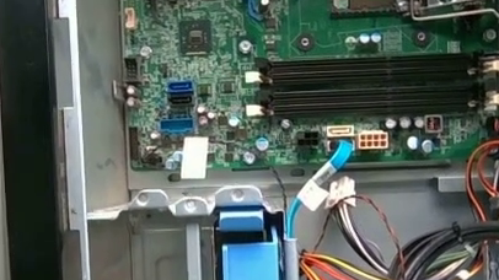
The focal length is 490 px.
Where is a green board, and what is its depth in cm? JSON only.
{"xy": [186, 38], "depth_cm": 31.9}
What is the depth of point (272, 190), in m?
0.332
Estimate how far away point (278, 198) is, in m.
0.333
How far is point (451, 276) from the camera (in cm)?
27.9
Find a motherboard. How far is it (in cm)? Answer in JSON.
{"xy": [295, 26], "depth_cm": 31.7}
